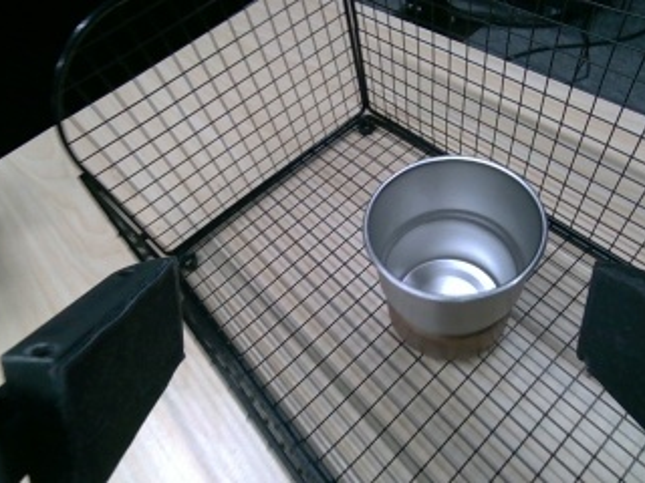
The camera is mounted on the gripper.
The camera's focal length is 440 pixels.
What's the range from the camera to the surface at (59, 282)?
A. 60.2 centimeters
B. 34.3 centimeters
Answer: B
depth of the metal cup at (454, 250)
A. 25.7 centimeters
B. 8.7 centimeters
C. 14.9 centimeters
Answer: A
Let me know the depth of the surface at (154, 129).
A. 22.7 centimeters
B. 82.0 centimeters
C. 43.2 centimeters
Answer: C
Compare the surface at (63, 196) with the surface at (619, 425): which one is closer to the camera?
A. the surface at (63, 196)
B. the surface at (619, 425)
Answer: B
What depth does the camera see the surface at (428, 75) at?
A. 38.7 centimeters
B. 73.3 centimeters
Answer: A
The surface at (569, 449) is how far from the camera?
A. 66.4 centimeters
B. 30.7 centimeters
C. 20.9 centimeters
D. 45.1 centimeters
Answer: C
Let me check the distance from the metal cup at (454, 250) to the surface at (569, 449).
A. 11.6 centimeters
B. 31.0 centimeters
C. 19.0 centimeters
Answer: A
How much distance lies between the surface at (428, 75) and the surface at (59, 282), point to point?
A. 35.1 centimeters
B. 50.3 centimeters
Answer: A
